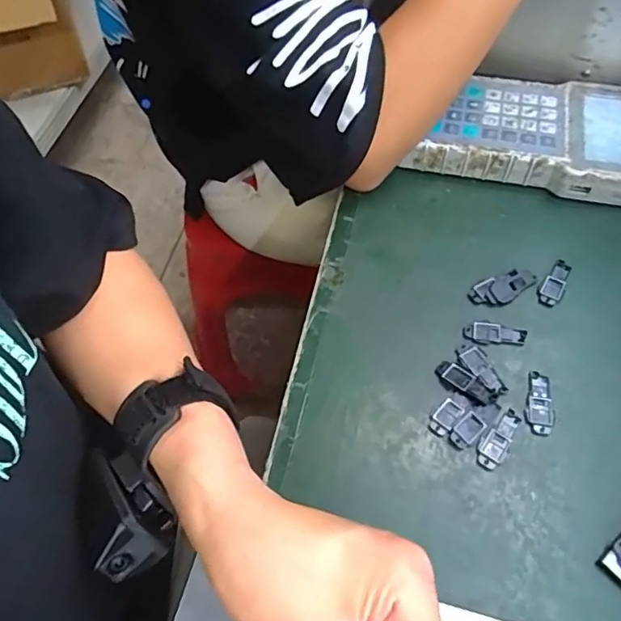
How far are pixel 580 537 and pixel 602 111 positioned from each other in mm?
323

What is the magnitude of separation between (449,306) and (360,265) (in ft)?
0.232

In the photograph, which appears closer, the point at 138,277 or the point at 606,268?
the point at 138,277

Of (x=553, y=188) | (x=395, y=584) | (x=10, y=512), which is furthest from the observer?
(x=553, y=188)

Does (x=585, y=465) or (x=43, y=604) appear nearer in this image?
(x=43, y=604)

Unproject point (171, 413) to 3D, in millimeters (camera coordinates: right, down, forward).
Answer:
(-66, 49, 256)

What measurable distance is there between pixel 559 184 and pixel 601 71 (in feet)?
0.393

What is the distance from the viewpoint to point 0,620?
0.221 metres

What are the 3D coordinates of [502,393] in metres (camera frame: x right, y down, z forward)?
(0.120, 0.052, 0.336)

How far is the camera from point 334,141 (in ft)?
1.268

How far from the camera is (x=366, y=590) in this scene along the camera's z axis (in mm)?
197

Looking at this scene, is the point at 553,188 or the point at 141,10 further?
the point at 141,10

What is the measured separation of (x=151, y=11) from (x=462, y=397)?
0.434 m

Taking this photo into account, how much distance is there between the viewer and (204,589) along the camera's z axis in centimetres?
28.7

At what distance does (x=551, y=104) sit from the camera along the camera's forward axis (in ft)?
1.408

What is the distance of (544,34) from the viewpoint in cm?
43.4

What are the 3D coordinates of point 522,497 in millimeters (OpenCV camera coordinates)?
(121, 107, 306)

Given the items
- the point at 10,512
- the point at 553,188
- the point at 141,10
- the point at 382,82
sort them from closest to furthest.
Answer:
1. the point at 10,512
2. the point at 382,82
3. the point at 553,188
4. the point at 141,10

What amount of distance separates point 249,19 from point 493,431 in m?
0.314

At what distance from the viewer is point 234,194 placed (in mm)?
644

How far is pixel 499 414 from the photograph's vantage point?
1.082ft

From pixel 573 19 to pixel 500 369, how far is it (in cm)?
28.2

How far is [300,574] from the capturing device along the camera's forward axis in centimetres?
19.6
